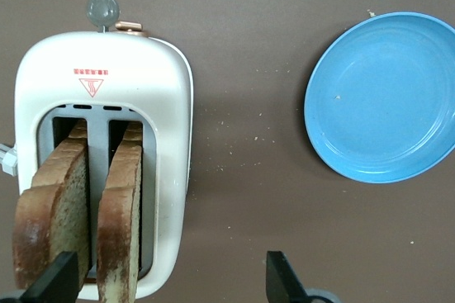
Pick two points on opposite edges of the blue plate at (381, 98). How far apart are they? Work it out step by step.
Real span ≈ 19.6 cm
Opposite edges: (379, 16), (379, 182)
Span in the image = 182 - 16 = 166 px
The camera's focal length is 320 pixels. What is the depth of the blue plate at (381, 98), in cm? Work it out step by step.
Depth = focal length × real span / span in the image = 320 × 19.6 / 166 = 37.8 cm
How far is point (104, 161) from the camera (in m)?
0.244
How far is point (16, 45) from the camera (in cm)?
37.1
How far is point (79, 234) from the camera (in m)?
0.235
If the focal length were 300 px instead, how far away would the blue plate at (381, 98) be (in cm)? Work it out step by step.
Depth = focal length × real span / span in the image = 300 × 19.6 / 166 = 35.4 cm
